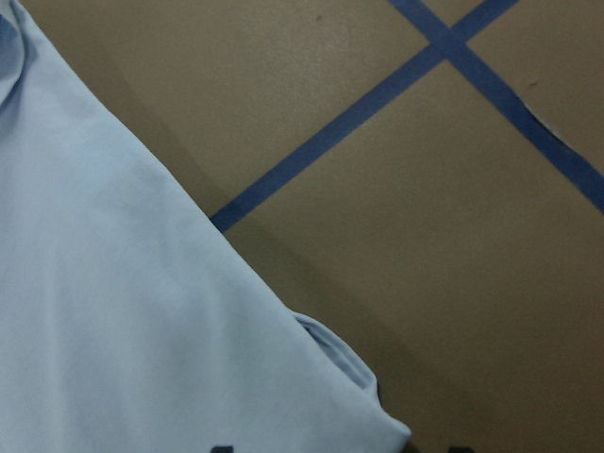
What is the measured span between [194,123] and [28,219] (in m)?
0.10

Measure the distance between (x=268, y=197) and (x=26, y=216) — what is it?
12.7 cm

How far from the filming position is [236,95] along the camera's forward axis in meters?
0.21

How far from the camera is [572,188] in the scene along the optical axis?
0.17 meters

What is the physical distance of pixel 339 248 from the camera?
0.18 metres

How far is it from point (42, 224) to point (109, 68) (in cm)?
8.9

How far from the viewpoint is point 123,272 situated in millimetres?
195

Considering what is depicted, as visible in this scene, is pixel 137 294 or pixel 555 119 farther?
pixel 137 294

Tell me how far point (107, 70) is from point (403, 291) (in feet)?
0.63

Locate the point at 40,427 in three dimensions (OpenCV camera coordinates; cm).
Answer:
(-11.9, 9.1, 19.6)

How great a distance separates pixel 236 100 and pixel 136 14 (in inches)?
3.36

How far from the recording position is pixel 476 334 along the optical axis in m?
0.16

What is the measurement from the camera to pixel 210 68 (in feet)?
0.71

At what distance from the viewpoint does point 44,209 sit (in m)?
0.22

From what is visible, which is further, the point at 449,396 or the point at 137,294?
the point at 137,294

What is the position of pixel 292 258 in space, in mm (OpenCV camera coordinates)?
(-5, 14, 186)

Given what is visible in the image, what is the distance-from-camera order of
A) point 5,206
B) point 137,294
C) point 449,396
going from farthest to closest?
point 5,206
point 137,294
point 449,396

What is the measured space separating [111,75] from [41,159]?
0.187 ft

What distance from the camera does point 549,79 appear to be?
0.575ft

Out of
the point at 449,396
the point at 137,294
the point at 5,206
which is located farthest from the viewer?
the point at 5,206

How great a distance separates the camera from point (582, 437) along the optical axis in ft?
0.48

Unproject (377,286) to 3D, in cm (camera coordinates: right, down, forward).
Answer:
(3.0, 2.5, 17.5)

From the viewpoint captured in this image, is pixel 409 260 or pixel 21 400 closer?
pixel 409 260
